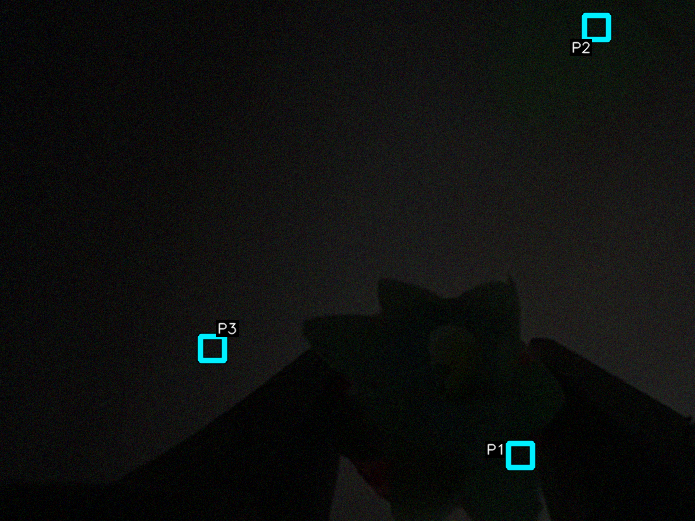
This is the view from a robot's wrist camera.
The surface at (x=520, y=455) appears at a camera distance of 3 inches.
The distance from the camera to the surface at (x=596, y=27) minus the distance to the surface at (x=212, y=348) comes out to -2 inches.
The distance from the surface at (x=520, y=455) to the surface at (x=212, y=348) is 8 inches.
